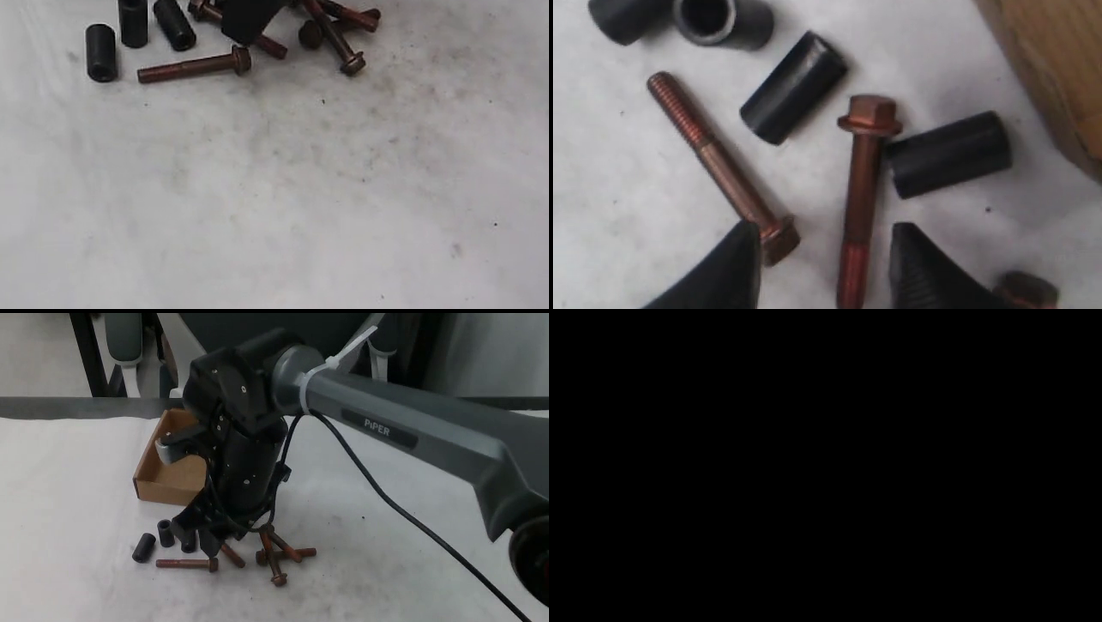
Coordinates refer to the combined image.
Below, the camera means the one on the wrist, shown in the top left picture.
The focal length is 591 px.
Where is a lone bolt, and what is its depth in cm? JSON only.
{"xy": [193, 65], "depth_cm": 38.2}
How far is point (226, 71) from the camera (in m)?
0.398
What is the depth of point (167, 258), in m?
0.327
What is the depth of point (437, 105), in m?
0.429
